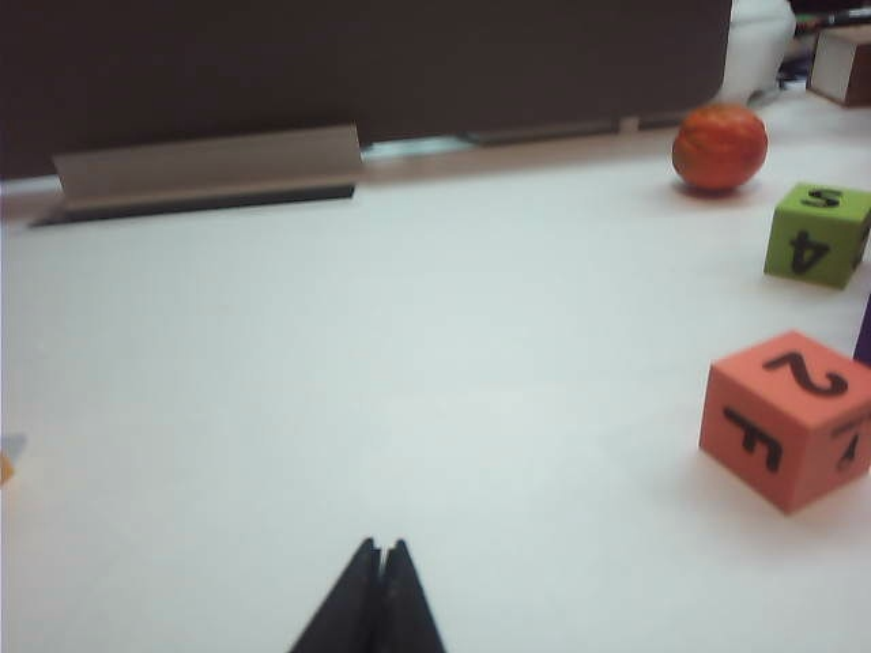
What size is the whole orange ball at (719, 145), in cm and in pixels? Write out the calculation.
Physical size ≈ 7.1 cm
Edges: (719, 105), (719, 189)
Size in pixels = 189 − 105 = 84 px
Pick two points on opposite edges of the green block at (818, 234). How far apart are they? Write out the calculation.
Physical size ≈ 6.5 cm
Edges: (810, 280), (828, 187)
Size in pixels = √((828 − 810)² + (280 − 187)²) = 95 px
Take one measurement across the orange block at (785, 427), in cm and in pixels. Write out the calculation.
Physical size ≈ 7.8 cm
Edges: (785, 333), (785, 510)
Size in pixels = 510 − 333 = 177 px
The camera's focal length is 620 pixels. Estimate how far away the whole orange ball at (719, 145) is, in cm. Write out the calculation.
Distance from the camera = focal length × physical size / size in pixels = 620 × 7.1 / 84 = 52.4 cm
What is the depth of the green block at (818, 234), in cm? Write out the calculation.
Distance from the camera = focal length × physical size / size in pixels = 620 × 6.5 / 95 = 42.4 cm
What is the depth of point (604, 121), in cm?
73.7
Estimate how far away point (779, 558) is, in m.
0.25
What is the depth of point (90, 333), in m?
0.47
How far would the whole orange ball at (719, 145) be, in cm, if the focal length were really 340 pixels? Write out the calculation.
Distance from the camera = focal length × physical size / size in pixels = 340 × 7.1 / 84 = 28.7 cm
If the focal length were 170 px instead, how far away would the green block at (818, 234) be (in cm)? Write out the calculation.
Distance from the camera = focal length × physical size / size in pixels = 170 × 6.5 / 95 = 11.6 cm
